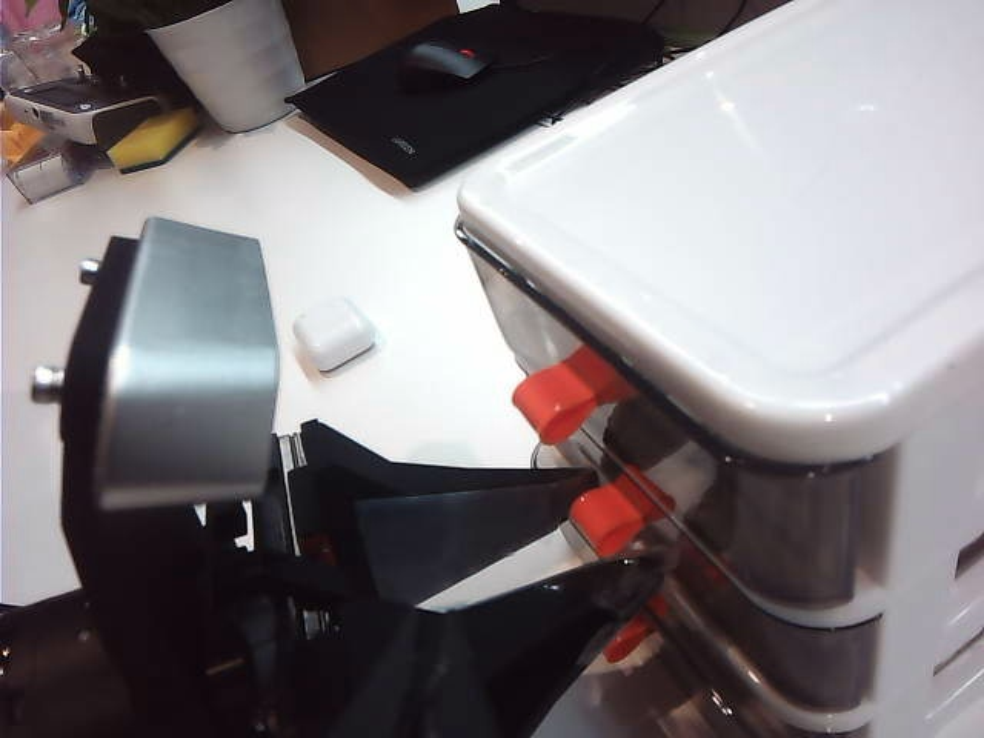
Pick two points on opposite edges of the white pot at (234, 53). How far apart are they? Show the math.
Actual span ≈ 13.1 cm
Opposite edges: (187, 84), (293, 46)
Span in pixels = √((293 − 187)² + (84 − 46)²) = 113 px
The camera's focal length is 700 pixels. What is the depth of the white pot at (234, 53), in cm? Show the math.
Distance = focal length × actual span / span in pixels = 700 × 13.1 / 113 = 81.2 cm
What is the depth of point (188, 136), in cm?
90.5
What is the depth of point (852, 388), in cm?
10.0
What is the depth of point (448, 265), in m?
0.479
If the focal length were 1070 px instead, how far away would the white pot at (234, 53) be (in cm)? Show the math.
Distance = focal length × actual span / span in pixels = 1070 × 13.1 / 113 = 124.0 cm
